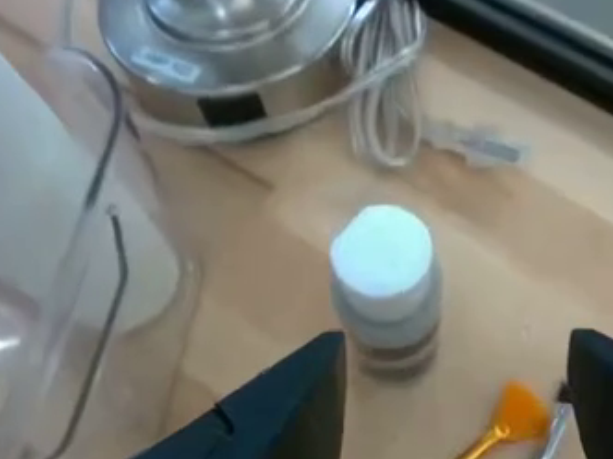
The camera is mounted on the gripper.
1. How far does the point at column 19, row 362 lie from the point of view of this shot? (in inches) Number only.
10.7
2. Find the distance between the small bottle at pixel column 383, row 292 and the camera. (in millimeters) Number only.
151
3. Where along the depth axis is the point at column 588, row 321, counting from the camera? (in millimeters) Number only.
237
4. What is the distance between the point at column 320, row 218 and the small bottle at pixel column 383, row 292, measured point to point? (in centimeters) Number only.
13.0
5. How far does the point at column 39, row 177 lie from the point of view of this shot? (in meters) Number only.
0.172
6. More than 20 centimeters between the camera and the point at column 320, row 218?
Yes
